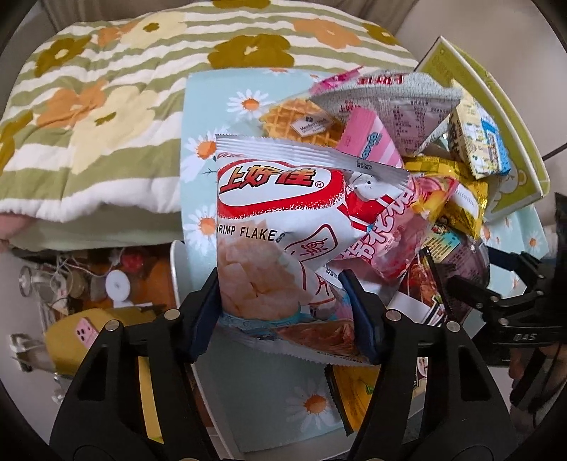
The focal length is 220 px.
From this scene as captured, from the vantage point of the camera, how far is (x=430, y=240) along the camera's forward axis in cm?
15.9

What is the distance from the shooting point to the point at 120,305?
2.119 ft

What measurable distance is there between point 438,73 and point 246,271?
0.41m

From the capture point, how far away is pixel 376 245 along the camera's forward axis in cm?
12.9

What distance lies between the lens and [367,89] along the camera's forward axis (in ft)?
0.44

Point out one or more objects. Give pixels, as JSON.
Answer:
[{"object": "flowered quilt", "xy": [106, 106]}]

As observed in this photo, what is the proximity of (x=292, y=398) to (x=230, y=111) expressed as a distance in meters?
0.27

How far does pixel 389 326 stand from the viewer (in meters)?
0.07

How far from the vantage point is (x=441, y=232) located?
0.532ft

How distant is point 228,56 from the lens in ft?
1.57

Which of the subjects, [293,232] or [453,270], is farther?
[453,270]

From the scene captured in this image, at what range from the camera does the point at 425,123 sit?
12.4cm

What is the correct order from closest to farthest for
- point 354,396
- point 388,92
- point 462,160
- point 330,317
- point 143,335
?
1. point 143,335
2. point 330,317
3. point 354,396
4. point 388,92
5. point 462,160

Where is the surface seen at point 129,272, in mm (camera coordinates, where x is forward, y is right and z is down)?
(695, -620, 223)

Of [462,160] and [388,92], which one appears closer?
[388,92]

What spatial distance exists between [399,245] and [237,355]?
14.0cm

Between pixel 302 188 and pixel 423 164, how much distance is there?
0.14m

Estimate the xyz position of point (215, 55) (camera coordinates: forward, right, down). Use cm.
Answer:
(46.9, -19.3, -45.5)
